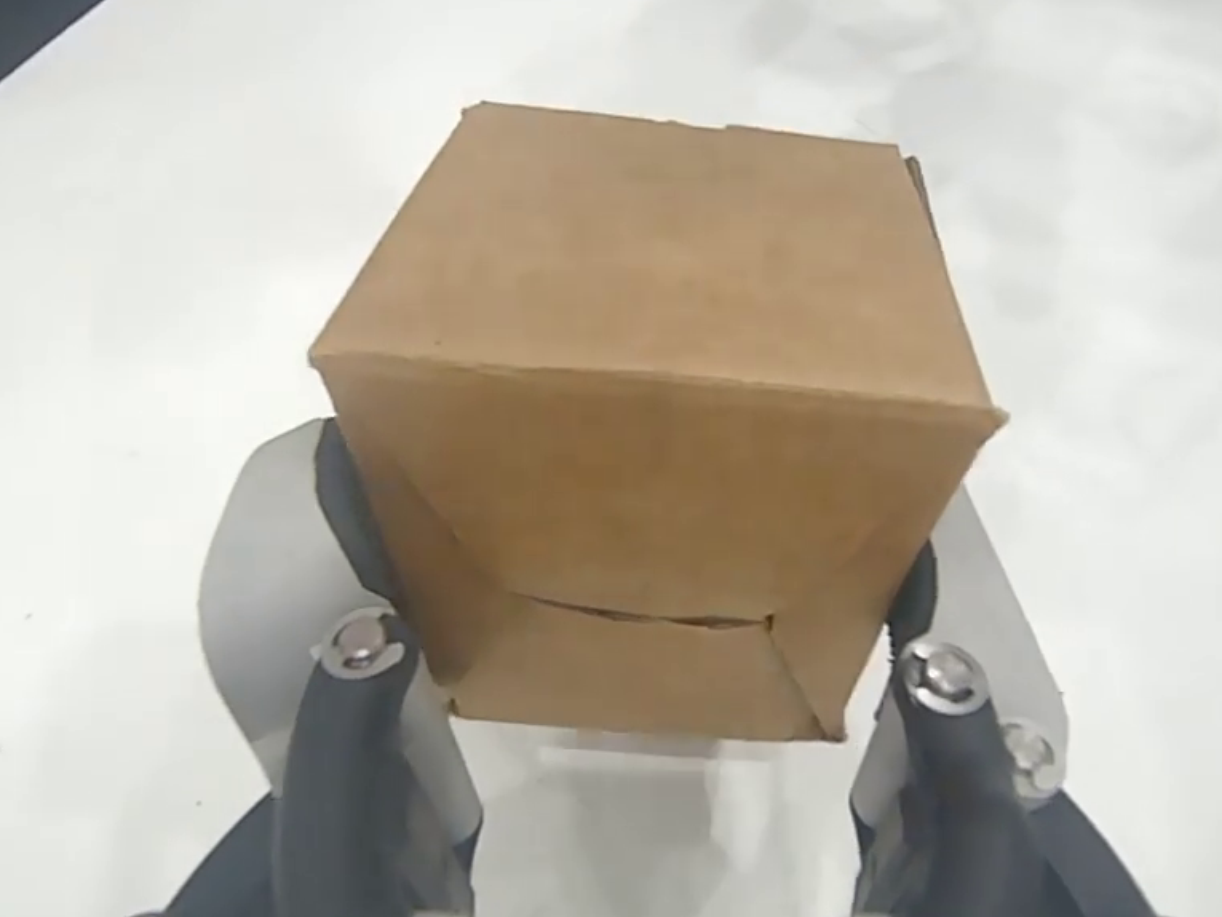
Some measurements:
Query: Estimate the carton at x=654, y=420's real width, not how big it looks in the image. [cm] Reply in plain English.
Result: Something like 7.7 centimetres.
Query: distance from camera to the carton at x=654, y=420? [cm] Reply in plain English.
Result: The camera is 8.9 centimetres from the carton at x=654, y=420.
